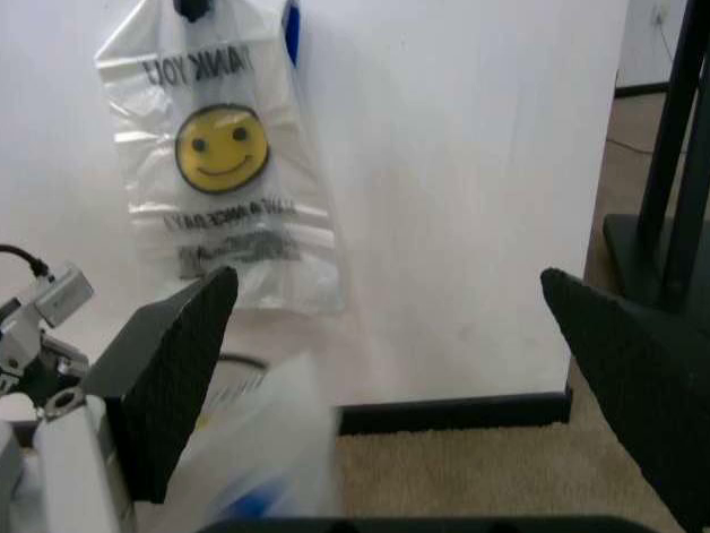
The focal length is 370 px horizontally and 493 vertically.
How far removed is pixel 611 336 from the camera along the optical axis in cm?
9.3

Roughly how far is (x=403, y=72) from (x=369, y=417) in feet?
1.416

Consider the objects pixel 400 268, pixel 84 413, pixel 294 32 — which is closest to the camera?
pixel 84 413

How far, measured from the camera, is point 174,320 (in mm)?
86

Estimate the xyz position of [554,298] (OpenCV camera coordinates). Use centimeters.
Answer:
(6.3, 0.8, 11.7)

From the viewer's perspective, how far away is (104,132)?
50.8 cm

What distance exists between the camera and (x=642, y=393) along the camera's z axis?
0.272ft

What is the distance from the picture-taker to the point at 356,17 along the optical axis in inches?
17.90

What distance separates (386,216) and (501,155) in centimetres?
16.9

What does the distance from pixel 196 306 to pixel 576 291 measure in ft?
0.349

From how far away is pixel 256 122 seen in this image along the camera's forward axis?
0.491 m

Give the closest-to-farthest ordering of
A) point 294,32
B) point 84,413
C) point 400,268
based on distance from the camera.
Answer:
1. point 84,413
2. point 294,32
3. point 400,268

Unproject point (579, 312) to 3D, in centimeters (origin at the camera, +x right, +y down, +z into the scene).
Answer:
(6.4, 1.0, 10.4)

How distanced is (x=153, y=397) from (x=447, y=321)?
555 millimetres

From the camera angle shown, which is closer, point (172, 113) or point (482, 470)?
point (172, 113)

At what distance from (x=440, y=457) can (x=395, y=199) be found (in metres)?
0.342

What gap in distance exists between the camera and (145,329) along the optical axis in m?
0.085

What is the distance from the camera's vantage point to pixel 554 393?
635 mm

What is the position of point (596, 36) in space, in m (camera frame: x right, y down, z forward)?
(0.297, -0.212, 0.452)

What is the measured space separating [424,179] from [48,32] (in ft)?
1.696

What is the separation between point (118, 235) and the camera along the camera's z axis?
1.839 ft

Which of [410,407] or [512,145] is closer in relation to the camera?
[512,145]

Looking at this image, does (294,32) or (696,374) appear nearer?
(696,374)
